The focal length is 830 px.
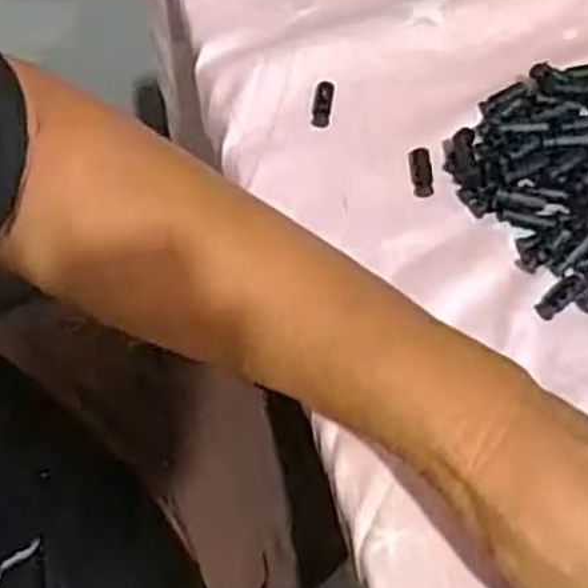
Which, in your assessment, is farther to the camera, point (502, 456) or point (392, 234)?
point (392, 234)

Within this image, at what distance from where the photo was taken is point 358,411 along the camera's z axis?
0.906 feet

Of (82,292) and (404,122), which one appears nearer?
(82,292)

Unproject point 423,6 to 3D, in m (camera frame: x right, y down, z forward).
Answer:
(0.071, -0.159, 0.452)

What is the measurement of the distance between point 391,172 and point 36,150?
0.583 feet

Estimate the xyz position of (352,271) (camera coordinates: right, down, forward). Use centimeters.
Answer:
(2.2, -0.8, 30.5)

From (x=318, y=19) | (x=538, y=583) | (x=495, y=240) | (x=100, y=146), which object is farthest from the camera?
(x=318, y=19)

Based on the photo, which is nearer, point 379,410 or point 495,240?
point 379,410

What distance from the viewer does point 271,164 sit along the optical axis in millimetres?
418

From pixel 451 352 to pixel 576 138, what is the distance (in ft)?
0.57

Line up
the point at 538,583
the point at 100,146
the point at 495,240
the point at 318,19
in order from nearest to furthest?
the point at 538,583 < the point at 100,146 < the point at 495,240 < the point at 318,19

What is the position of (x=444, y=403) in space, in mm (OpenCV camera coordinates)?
(48, 35, 268)

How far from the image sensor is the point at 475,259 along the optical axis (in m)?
0.39

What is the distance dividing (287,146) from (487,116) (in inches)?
4.03

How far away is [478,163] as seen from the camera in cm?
40.3

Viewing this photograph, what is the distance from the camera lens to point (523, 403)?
0.890 ft

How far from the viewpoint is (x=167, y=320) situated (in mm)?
308

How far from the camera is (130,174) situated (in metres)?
0.30

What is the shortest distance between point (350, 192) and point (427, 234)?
0.144ft

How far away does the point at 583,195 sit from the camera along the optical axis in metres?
0.39

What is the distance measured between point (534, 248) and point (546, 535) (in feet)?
0.54

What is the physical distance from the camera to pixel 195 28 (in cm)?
46.0

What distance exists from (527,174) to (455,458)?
182 mm
